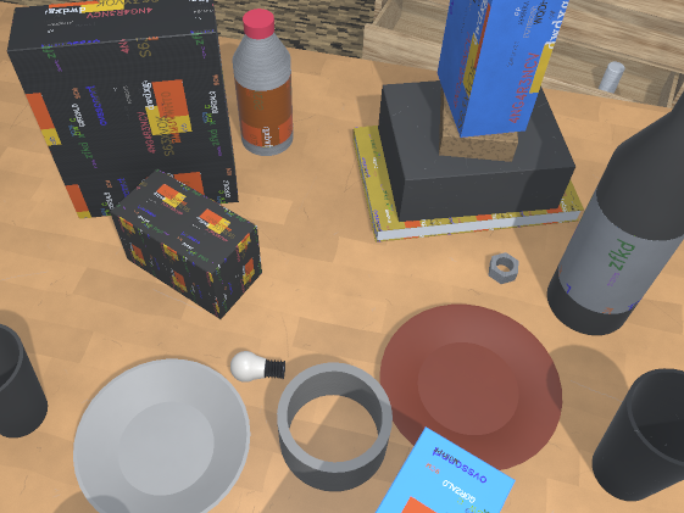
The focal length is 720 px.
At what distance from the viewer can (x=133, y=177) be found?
69.7 centimetres

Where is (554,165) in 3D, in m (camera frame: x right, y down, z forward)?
(0.200, -0.087, 0.685)

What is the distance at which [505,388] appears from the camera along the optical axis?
0.64 meters

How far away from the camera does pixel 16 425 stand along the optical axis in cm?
57.9

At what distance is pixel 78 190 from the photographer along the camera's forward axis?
70.0 cm

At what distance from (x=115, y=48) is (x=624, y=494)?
0.54m

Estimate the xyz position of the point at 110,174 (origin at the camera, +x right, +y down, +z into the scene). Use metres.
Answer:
(-0.227, -0.080, 0.689)

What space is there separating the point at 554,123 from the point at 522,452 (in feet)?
1.05

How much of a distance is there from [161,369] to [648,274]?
0.42m

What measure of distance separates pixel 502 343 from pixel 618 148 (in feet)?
0.67

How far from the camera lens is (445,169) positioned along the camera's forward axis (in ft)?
2.22

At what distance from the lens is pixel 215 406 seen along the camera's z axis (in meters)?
0.61

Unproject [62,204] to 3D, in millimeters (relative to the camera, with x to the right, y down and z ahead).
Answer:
(-297, -56, 747)

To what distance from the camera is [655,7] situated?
4.242 feet

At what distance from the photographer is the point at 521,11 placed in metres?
0.56

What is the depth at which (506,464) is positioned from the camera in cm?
59.1

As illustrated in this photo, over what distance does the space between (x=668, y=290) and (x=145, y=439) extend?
1.666 feet
